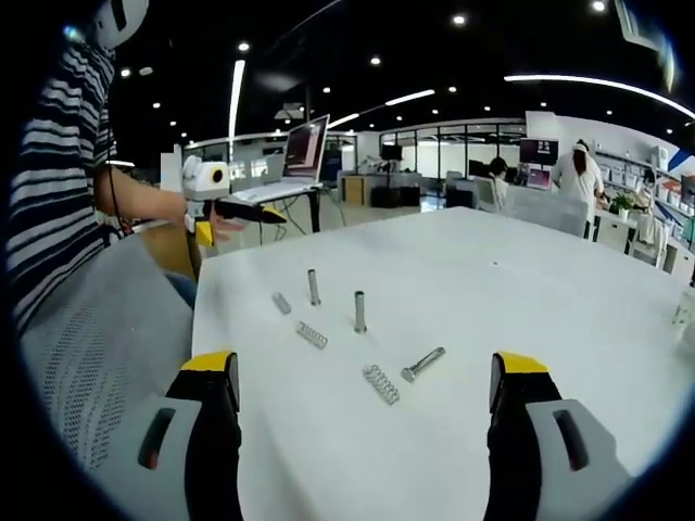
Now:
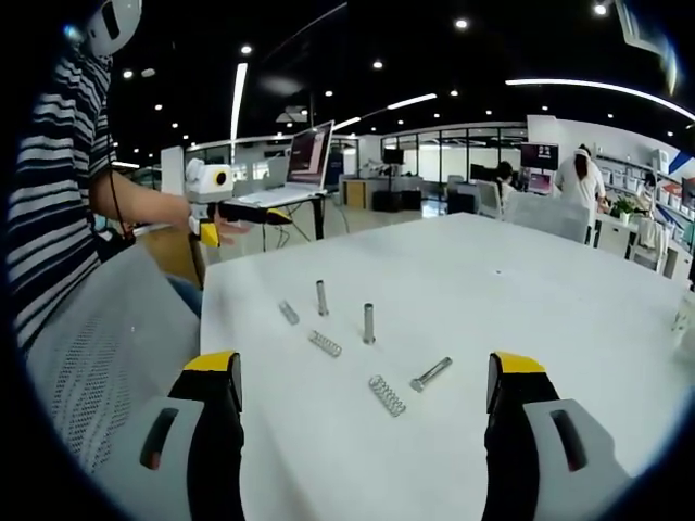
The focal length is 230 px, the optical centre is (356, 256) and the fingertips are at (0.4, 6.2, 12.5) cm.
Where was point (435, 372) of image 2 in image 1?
[427, 361]
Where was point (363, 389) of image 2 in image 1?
[357, 377]
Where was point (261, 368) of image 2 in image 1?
[256, 360]
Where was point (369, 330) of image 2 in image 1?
[360, 319]
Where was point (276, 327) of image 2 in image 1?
[269, 317]
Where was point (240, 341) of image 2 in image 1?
[235, 333]
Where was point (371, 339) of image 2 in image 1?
[363, 328]
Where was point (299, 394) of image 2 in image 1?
[290, 384]
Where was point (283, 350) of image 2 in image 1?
[277, 340]
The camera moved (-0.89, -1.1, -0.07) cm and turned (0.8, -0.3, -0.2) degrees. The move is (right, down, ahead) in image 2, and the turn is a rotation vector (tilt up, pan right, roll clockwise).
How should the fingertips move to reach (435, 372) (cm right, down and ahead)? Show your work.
Same point in image 1: (427, 361)
Lens distortion: too large to triangulate
Depth by eye ≈ 23.1 cm
Right of the camera ≈ 9.2 cm
Down from the camera ≈ 13.4 cm
From the fingertips = (right, down, depth) − fingertips = (9.2, 13.4, 23.1) − (0.4, 6.2, 12.5) = (8.8, 7.2, 10.6) cm
Is that point where the fingertips would close? no
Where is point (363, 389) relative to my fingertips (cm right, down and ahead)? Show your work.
Same point in image 1: (357, 377)
Lens distortion: too large to triangulate
Depth by eye ≈ 22.0 cm
Right of the camera ≈ 0.7 cm
Down from the camera ≈ 14.5 cm
From the fingertips = (right, down, depth) − fingertips = (0.7, 14.5, 22.0) − (0.4, 6.2, 12.5) = (0.3, 8.3, 9.5) cm
Is that point where the fingertips would close? no
